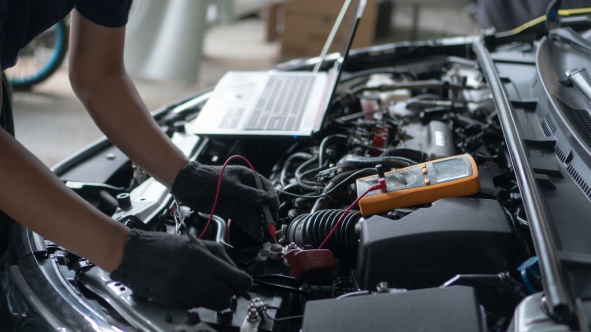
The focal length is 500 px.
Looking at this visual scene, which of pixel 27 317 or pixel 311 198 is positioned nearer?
pixel 27 317

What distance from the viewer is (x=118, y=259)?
0.76 meters

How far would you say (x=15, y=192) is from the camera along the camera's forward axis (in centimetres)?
73

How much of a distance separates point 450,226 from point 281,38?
388 cm

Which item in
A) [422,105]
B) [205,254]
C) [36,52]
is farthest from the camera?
[36,52]

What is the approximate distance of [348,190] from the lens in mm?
1094

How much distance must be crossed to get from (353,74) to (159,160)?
40.0 inches

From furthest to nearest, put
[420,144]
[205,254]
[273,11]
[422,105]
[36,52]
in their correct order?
[273,11] > [36,52] > [422,105] > [420,144] > [205,254]

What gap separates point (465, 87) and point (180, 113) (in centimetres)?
87

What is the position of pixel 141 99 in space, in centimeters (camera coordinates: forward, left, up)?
(110, 34, 15)

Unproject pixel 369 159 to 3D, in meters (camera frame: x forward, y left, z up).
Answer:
(1.08, -0.16, 0.01)

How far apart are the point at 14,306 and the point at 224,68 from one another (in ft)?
12.0

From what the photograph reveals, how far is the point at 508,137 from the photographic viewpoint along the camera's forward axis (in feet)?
3.12

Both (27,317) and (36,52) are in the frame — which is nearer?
(27,317)

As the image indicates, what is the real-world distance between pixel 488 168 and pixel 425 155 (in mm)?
139

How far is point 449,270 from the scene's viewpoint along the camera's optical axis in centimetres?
80

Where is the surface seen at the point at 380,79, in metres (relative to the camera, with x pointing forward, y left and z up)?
(1.76, -0.30, 0.31)

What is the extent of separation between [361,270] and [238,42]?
448 cm

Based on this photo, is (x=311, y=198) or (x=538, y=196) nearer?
(x=538, y=196)

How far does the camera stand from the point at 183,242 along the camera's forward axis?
745 millimetres

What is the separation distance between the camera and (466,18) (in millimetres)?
5930

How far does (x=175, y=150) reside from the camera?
3.41 ft

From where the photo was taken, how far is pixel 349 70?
6.37 ft
